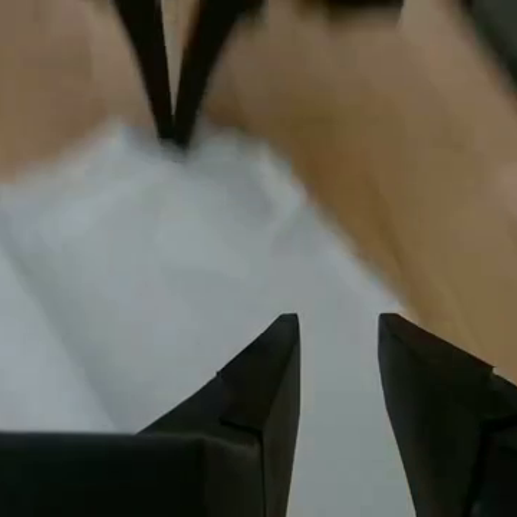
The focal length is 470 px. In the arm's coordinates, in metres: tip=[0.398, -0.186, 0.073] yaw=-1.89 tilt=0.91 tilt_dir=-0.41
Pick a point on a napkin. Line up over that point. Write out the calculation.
Napkin: pixel (91, 273)
Where the gripper would land: (298, 423)
Error right in the image ≈ -0.087 m
Error up in the image ≈ 0.057 m
Image right, in the arm's axes = (cos(yaw), sin(yaw)) = (cos(-1.89), sin(-1.89)) = (-0.314, -0.949)
Image up, in the arm's axes = (-sin(yaw), cos(yaw)) = (0.949, -0.314)
Move = error right × image right + error up × image up = -0.087 × (-0.314, -0.949) + 0.057 × (0.949, -0.314) = (0.081, 0.065) m
Target = tip + move = (0.398, -0.186) + (0.081, 0.065) = (0.479, -0.121) m
Length of the move = √(0.081² + 0.065²) = 0.104 m
Lined up before moving (within 0.02 m)? 0.104 ≥ 0.02, so no
